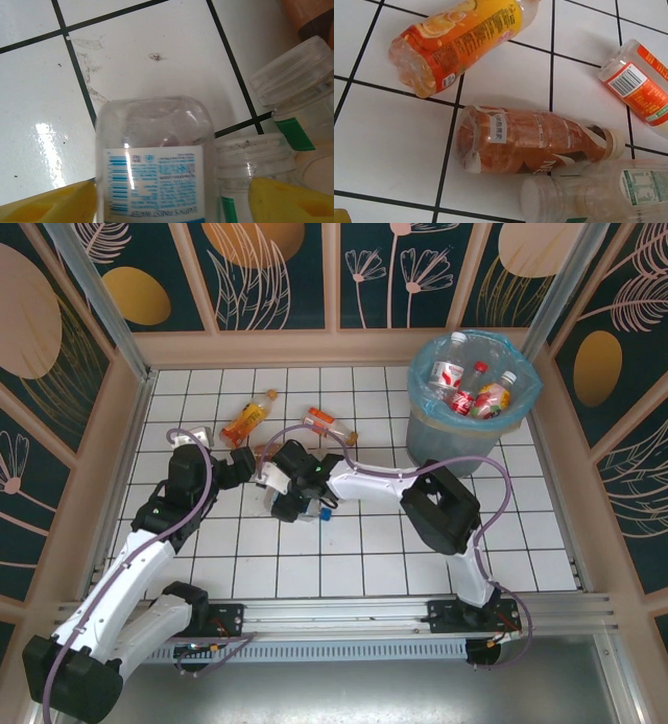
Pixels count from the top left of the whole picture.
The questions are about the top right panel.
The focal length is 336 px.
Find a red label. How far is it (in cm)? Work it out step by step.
Position in the image: (658, 96)
Opposite edges: (619, 72), (667, 120)
Apparent size = sqrt((667 - 619)^2 + (120 - 72)^2) = 68 px
True size ≈ 7.3 cm
Depth = focal length * true size / apparent size = 336 * 7.3 / 68 = 36.1 cm
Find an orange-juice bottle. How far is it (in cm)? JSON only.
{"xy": [463, 35], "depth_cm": 29.7}
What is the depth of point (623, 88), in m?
0.363
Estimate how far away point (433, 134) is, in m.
0.306
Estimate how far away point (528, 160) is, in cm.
26.8
